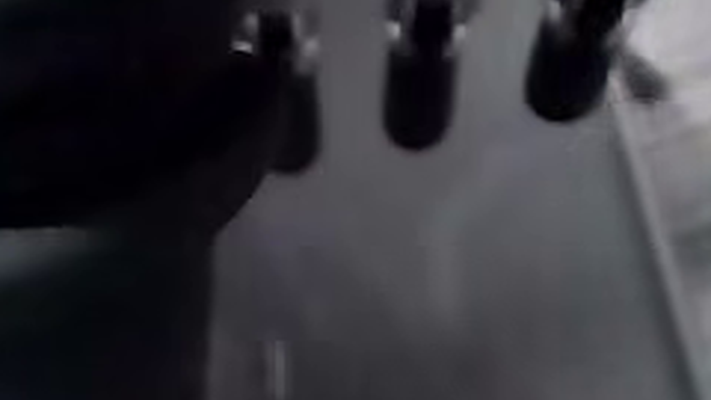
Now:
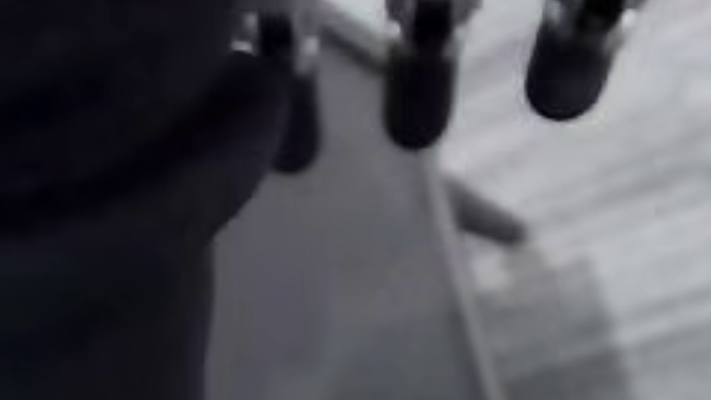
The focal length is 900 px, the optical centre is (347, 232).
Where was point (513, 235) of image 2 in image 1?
[654, 91]
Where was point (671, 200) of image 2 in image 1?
out of view
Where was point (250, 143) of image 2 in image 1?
on the gripper
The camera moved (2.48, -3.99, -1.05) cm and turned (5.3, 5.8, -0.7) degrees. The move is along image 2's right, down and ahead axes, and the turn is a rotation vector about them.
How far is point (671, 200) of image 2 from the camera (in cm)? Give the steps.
Match in image 1: out of view, so can't triangulate
Estimated depth ≈ 63.2 cm
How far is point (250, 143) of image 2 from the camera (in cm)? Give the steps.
Match in image 1: it moves with the camera, so can't triangulate
Estimated depth ≈ 6.7 cm
